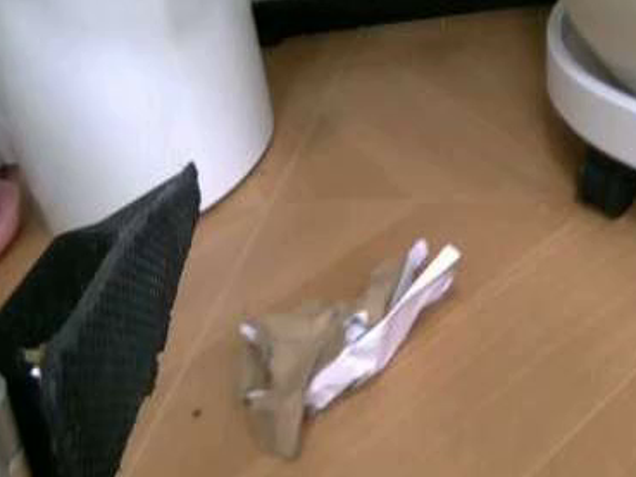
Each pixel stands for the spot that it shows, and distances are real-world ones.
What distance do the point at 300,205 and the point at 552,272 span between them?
32.0 centimetres

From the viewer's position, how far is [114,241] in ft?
0.320

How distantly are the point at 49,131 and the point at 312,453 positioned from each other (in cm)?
46.0

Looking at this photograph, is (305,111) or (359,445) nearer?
(359,445)

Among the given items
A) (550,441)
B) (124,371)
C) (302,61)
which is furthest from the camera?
(302,61)

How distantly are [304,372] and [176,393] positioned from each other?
0.143 metres

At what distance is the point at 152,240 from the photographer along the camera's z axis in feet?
0.340

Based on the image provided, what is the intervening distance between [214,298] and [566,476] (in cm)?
39.6

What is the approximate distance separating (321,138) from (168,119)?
0.221 m

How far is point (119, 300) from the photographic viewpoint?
9.3 cm

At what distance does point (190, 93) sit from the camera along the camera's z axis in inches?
28.12

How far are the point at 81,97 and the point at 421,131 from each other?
0.429 meters

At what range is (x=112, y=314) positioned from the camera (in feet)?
0.302

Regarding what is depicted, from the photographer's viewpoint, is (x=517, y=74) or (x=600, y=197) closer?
(x=600, y=197)

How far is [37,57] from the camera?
664 mm

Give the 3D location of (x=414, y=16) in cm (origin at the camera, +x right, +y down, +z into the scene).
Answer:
(18.2, -31.5, 102.4)

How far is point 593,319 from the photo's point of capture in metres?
0.489

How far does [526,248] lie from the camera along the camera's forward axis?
0.565 meters

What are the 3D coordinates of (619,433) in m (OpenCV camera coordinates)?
(0.234, 0.113, 0.418)

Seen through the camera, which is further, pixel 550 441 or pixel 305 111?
pixel 305 111

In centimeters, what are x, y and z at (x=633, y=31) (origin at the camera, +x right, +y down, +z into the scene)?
(28.3, -13.9, 46.5)

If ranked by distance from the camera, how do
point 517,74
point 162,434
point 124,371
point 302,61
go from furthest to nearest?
point 302,61
point 517,74
point 162,434
point 124,371

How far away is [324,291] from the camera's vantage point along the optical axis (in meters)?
0.609
